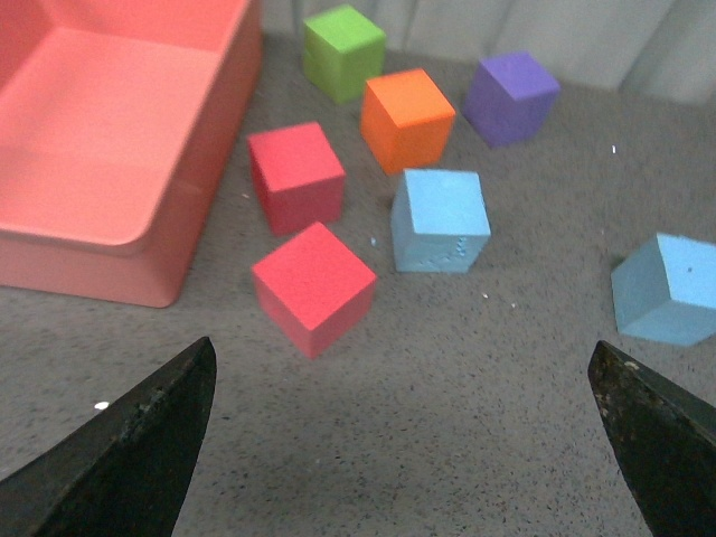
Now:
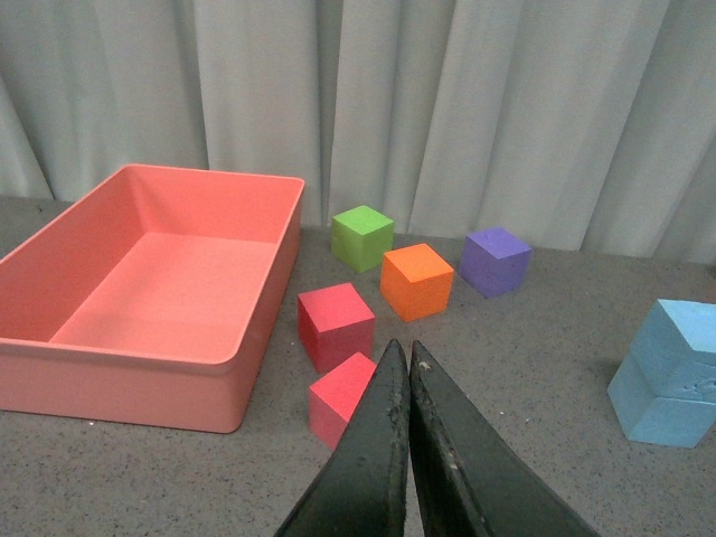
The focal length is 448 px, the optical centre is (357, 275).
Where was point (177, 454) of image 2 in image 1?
[102, 330]
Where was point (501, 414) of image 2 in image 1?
[485, 297]
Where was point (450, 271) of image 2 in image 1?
[449, 112]
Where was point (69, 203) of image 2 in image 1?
out of view
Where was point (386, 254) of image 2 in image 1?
[369, 83]
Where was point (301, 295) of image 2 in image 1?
[253, 138]
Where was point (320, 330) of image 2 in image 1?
[273, 188]
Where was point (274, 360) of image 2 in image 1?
[222, 217]
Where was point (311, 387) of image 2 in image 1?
[255, 267]
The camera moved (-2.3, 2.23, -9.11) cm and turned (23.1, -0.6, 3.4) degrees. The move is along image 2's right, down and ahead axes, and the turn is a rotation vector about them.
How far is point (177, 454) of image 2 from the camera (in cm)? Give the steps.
Match in image 1: (102, 330)
Lens distortion: small
Corrected for the turn = (102, 330) rotated by (-23.1, 0.6, -3.4) degrees = (79, 552)
Parallax in x = 79 - 177 = -98 px
Pixels from centre = 79 - 357 = -278 px
Depth = (focal length · move right - pixels from centre · move ahead) / parallax = (448 · (-2.3) - (-278) · (-9.11)) / (-98) = (-1030.4 - 2532.58) / (-98) = -3562.98 / (-98) = 36.4 cm
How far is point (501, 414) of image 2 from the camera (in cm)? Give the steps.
Match in image 1: (485, 297)
Lens distortion: small
Corrected for the turn = (485, 297) rotated by (-23.1, 0.6, -3.4) degrees = (511, 484)
Parallax in y = 484 - 414 = 70 px
Pixels from centre = 484 - 275 = 209 px
Depth = (focal length · move down - pixels from centre · move ahead) / parallax = (448 · 2.23 - 209 · (-9.11)) / 70 = (999.04 - (-1903.99)) / 70 = 2903.03 / 70 = 41.5 cm
